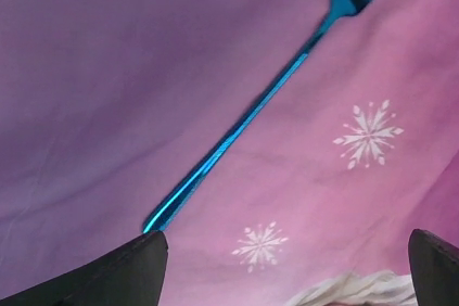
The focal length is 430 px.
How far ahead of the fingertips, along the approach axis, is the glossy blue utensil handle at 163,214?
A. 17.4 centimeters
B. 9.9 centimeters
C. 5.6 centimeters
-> C
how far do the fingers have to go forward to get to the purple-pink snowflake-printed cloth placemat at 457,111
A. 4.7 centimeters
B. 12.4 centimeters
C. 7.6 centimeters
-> B
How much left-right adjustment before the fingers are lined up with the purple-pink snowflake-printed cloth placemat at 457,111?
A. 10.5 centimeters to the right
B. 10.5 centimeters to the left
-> A
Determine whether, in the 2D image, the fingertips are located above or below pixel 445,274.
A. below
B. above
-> B
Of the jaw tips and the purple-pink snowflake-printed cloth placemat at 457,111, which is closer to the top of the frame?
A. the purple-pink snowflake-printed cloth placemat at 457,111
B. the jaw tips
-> A
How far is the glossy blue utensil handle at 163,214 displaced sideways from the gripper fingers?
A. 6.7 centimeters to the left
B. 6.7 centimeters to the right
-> A
